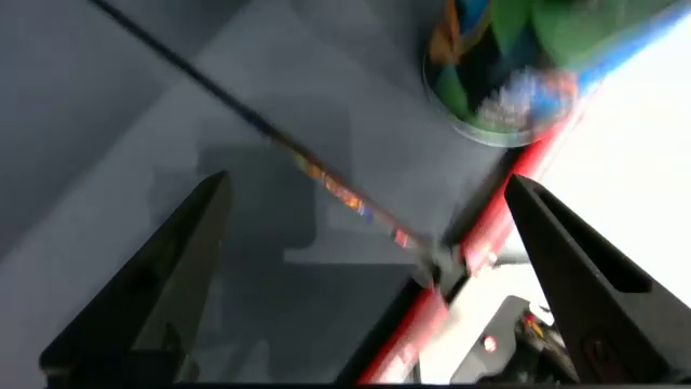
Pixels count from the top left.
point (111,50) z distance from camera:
0.17 metres.
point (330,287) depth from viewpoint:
0.15 metres.
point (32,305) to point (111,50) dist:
0.12 metres.
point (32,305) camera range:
0.15 metres.
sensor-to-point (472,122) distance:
0.15 metres.
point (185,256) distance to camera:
0.09 metres.
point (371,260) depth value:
0.15 metres.
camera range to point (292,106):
0.16 metres.
